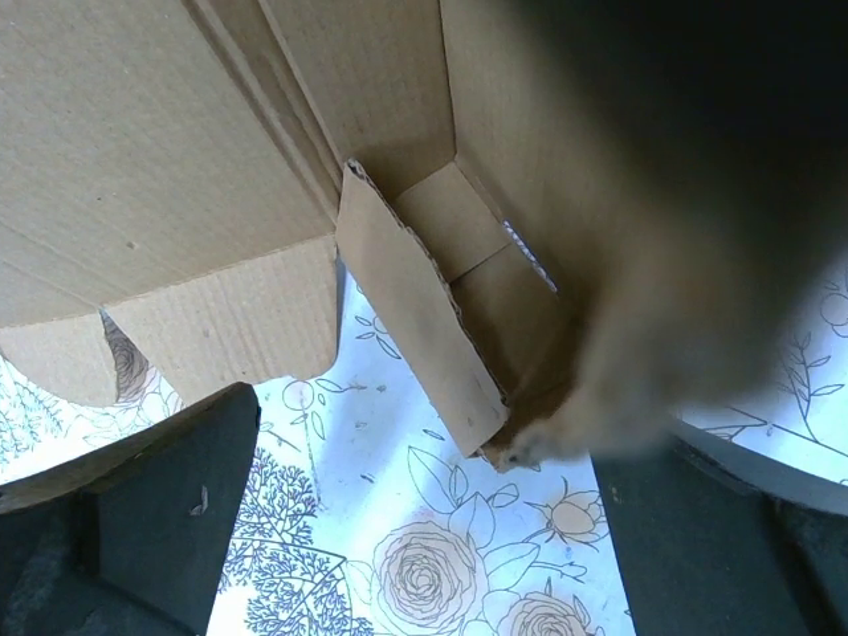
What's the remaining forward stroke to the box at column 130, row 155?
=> about 0.043 meters
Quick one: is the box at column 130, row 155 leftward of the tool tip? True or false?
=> true
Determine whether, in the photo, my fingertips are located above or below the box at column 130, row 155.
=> below
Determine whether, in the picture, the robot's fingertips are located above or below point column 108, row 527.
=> above
